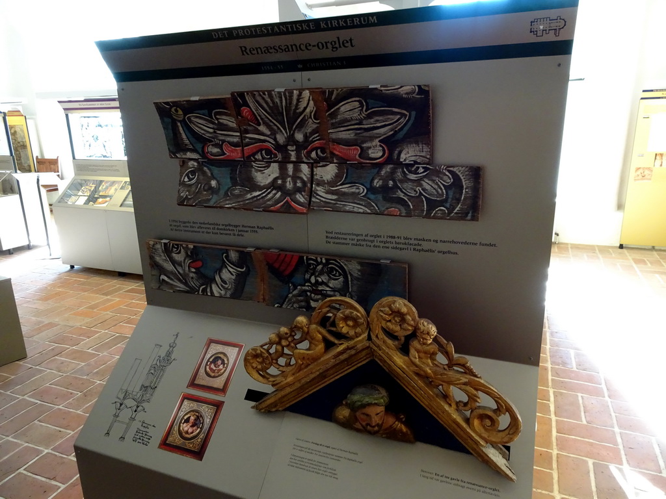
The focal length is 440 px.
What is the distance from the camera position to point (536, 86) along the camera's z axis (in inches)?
45.6

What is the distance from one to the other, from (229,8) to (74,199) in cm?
387

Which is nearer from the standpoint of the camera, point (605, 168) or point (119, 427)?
point (119, 427)

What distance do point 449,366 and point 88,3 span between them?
10713 mm

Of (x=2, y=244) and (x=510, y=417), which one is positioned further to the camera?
(x=2, y=244)

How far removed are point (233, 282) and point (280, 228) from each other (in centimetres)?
28

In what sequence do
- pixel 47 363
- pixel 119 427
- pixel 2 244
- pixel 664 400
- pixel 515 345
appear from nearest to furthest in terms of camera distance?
pixel 515 345
pixel 119 427
pixel 664 400
pixel 47 363
pixel 2 244

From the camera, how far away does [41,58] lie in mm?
10164

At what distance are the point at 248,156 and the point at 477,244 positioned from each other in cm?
82

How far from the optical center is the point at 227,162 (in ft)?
5.23

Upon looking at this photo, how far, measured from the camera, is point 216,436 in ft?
4.88

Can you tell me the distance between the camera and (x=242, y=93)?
4.71 ft

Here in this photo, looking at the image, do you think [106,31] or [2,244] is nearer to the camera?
[2,244]

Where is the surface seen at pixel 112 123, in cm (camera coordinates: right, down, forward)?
(-289, -166, 581)

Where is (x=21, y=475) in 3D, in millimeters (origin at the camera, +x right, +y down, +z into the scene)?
(-1651, 1196, 2348)

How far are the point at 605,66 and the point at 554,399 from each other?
544 centimetres

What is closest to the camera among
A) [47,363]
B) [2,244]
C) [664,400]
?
[664,400]

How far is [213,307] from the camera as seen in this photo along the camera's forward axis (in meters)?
1.77

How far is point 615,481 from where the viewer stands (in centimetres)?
225

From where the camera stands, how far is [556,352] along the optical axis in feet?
11.6

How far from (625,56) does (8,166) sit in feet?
29.1

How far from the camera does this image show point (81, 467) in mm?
1668

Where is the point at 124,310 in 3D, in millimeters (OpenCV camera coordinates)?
(-2104, 614, 4477)
